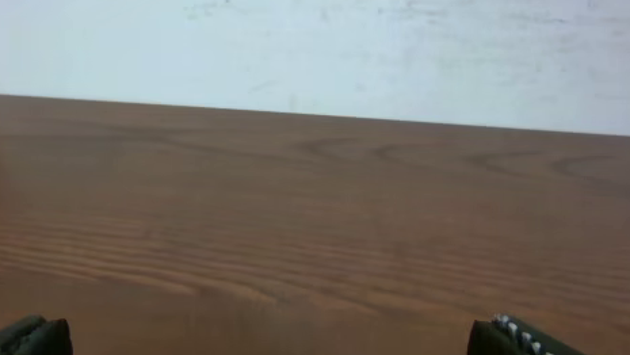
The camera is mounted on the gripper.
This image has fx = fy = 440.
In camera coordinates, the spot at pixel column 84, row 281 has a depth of 322 mm.
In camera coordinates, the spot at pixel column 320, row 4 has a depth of 553 mm.
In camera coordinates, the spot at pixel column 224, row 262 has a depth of 353 mm.
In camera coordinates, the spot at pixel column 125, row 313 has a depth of 299 mm.
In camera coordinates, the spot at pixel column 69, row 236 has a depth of 364 mm.
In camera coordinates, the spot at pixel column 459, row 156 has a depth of 538 mm.
